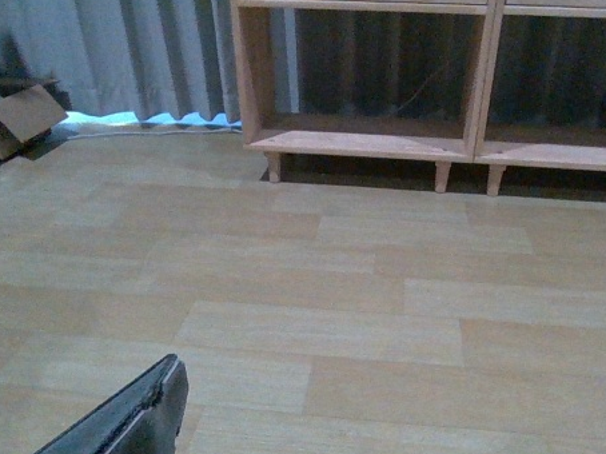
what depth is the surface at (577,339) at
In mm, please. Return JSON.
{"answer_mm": 866}
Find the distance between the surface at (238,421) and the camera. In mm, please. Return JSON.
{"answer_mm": 743}
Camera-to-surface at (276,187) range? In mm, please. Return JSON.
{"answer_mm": 1447}
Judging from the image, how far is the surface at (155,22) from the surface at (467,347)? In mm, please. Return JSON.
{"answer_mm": 1395}
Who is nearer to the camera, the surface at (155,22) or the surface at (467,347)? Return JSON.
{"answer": "surface at (467,347)"}
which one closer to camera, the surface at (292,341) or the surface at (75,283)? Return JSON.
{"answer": "surface at (292,341)"}
